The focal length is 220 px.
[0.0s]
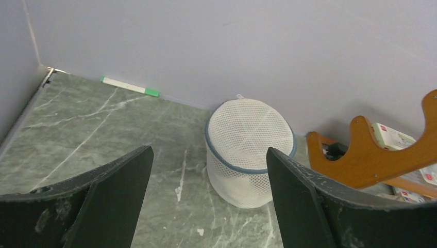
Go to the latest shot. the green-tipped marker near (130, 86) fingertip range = 16 inches.
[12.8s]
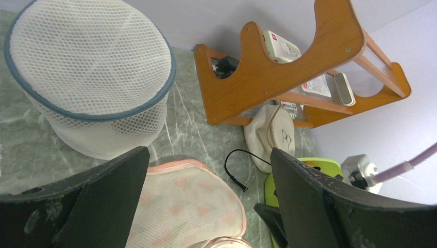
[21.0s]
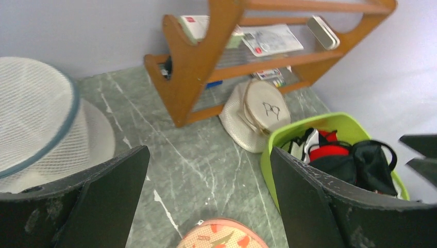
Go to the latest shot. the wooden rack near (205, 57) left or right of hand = Left.
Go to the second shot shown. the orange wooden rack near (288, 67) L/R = Right.
